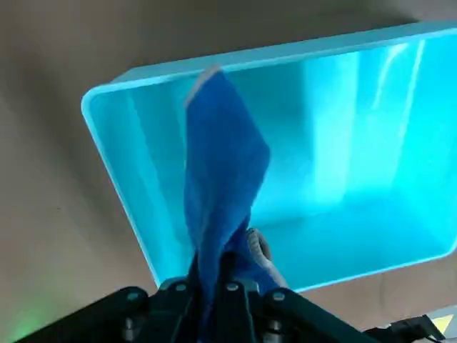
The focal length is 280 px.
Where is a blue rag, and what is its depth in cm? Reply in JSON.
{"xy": [227, 160], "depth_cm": 13.6}
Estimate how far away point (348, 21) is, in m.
0.25
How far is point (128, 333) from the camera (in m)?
0.08
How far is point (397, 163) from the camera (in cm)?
34.1
